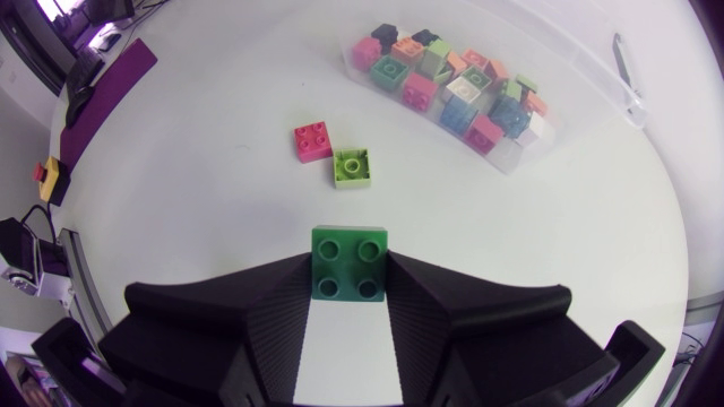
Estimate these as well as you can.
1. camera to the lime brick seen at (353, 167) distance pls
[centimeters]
23.7 centimetres
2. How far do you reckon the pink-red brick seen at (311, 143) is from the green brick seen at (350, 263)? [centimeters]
16.4 centimetres
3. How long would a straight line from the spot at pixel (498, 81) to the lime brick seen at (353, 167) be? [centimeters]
14.7 centimetres
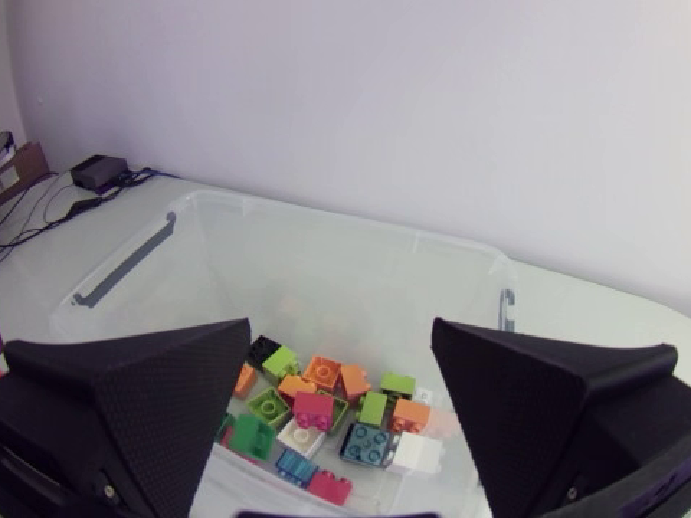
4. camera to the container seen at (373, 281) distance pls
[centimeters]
25.2 centimetres
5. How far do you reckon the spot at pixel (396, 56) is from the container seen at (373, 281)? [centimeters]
31.7 centimetres
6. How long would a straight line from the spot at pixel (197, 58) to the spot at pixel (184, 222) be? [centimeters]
44.0 centimetres
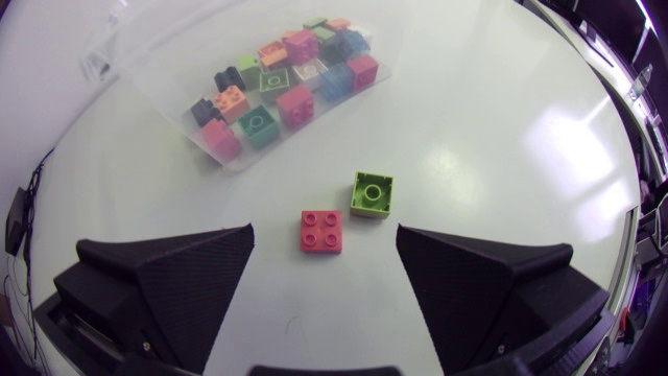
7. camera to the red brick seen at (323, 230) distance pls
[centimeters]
17.7 centimetres
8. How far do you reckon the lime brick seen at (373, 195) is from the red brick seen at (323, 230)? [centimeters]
5.1 centimetres
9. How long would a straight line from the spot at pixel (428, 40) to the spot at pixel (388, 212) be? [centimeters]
29.6 centimetres
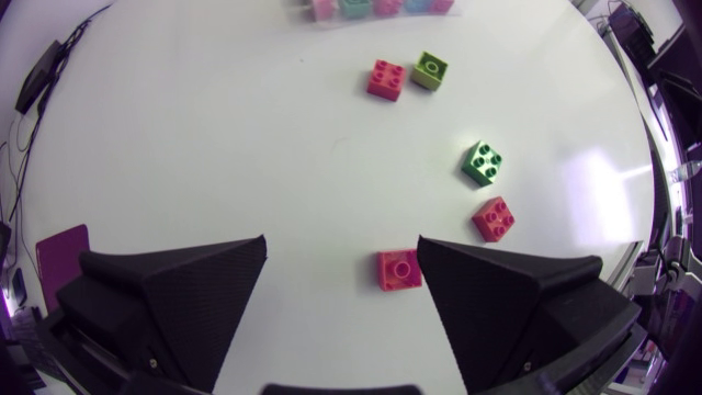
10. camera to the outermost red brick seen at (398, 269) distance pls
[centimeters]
18.7 centimetres
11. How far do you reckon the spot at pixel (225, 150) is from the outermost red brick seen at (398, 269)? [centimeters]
18.8 centimetres
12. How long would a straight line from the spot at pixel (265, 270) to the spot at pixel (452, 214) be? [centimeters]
17.4 centimetres
